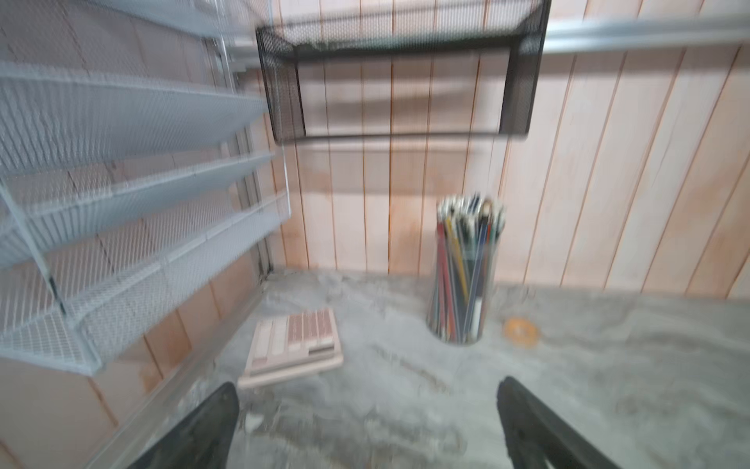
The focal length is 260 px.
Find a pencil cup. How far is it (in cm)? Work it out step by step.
Pixel: (465, 272)
Endpoints: (454, 343), (465, 249)
Size in pixels = √((465 − 454)² + (343 − 249)²) = 95 px
Physical size ≈ 12.6 cm
Distance from the camera = focal length × physical size ÷ size in pixels = 260 × 12.6 ÷ 95 = 34.5 cm
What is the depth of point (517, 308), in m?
0.410
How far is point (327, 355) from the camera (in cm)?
34.6
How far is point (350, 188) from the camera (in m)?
0.524
